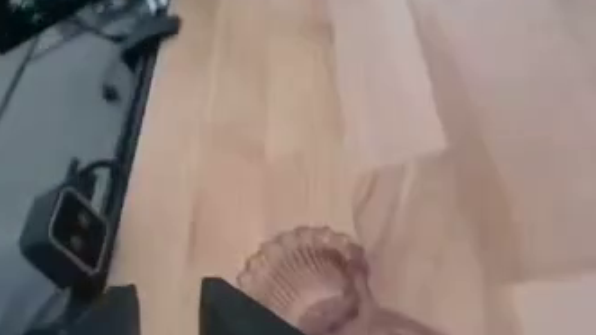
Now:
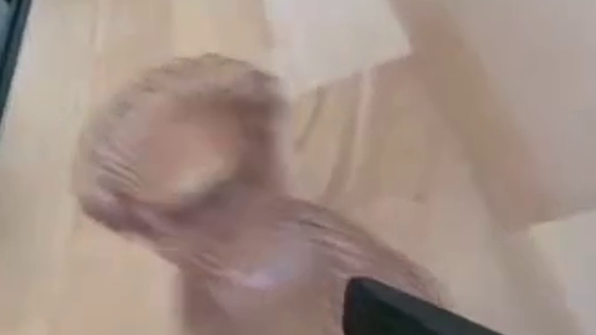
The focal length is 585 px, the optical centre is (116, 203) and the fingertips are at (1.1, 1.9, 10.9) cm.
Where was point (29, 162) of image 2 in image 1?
[151, 211]
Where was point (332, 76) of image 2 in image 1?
[385, 162]
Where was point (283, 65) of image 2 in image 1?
[350, 150]
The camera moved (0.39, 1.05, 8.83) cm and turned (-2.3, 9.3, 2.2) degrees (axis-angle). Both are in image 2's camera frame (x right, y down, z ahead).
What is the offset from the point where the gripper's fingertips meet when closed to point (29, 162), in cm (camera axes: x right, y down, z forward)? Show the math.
Match in image 1: (151, 211)
Lens distortion: small
With the camera's turn undone = (151, 211) rotated by (2.3, -9.3, -2.2) degrees = (56, 188)
Disparity in x = 56 − 29 = 27 px
Pixels from centre = 56 − 116 = -60 px
Depth = (focal length × move right − pixels from centre × move ahead) ÷ disparity = (585 × 0.39 − (-60) × 8.83) ÷ 27 = (228.15 − (-529.8)) ÷ 27 = 757.95 ÷ 27 = 28.1 cm
Right of the camera = (x − centre x) × depth ÷ focal length = (29 − 116) × 28.1 ÷ 585 = -4.2 cm
Down from the camera = (y − centre y) × depth ÷ focal length = (162 − 203) × 28.1 ÷ 585 = -2.0 cm
Offset = (right, down, depth) − fingertips = (-4.2, -2.0, 28.1) − (1.1, 1.9, 10.9) = (-5.3, -3.9, 17.2) cm
Between the fingers? no
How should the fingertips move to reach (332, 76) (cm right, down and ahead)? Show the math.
Match in image 1: (385, 162)
Lens distortion: small
With the camera's turn undone = (385, 162) rotated by (2.3, -9.3, -2.2) degrees = (276, 133)
Disparity in y = 133 − 76 = 57 px
Pixels from centre = 133 − 203 = -70 px
Depth = (focal length × move down − pixels from centre × move ahead) ÷ disparity = (585 × 1.05 − (-70) × 8.83) ÷ 57 = (614.25 − (-618.1)) ÷ 57 = 1232.35 ÷ 57 = 21.6 cm
Right of the camera = (x − centre x) × depth ÷ focal length = (332 − 116) × 21.6 ÷ 585 = 8.0 cm
Down from the camera = (y − centre y) × depth ÷ focal length = (76 − 203) × 21.6 ÷ 585 = -4.7 cm
Offset = (right, down, depth) − fingertips = (8.0, -4.7, 21.6) − (1.1, 1.9, 10.9) = (6.9, -6.6, 10.7) cm
Between the fingers? no
